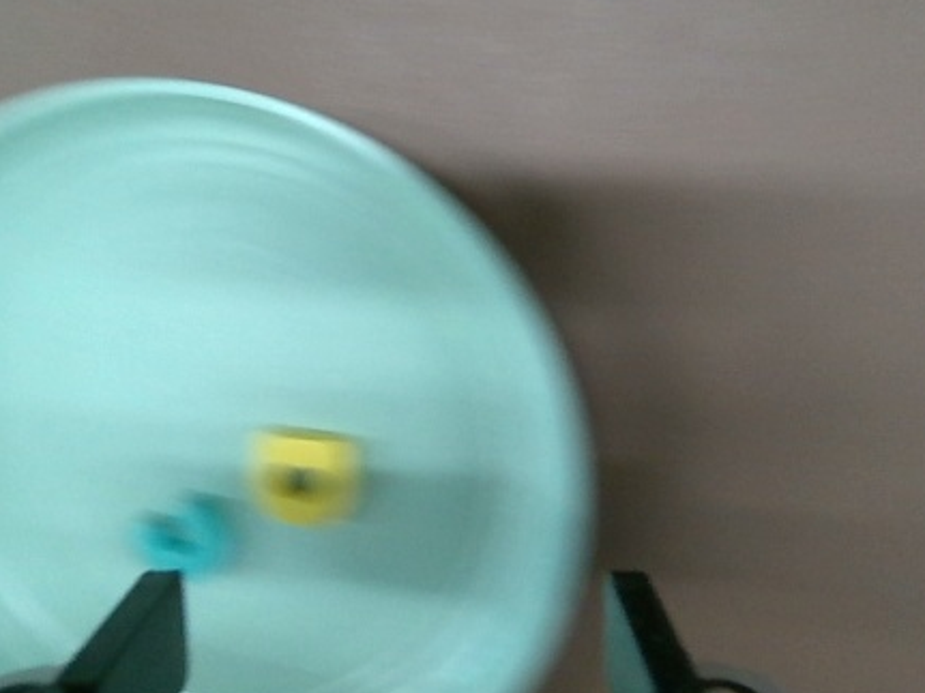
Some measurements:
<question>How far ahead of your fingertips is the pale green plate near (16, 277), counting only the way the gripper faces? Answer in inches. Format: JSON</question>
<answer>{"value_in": 2.4}</answer>
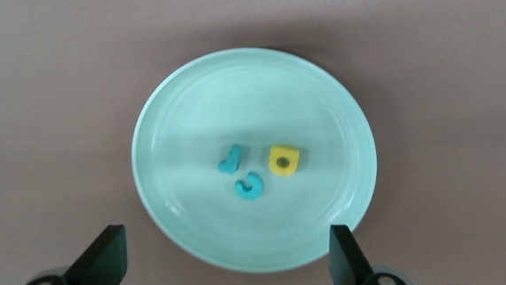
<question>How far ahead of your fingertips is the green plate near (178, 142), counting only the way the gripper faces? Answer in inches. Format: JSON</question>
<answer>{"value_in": 5.2}</answer>
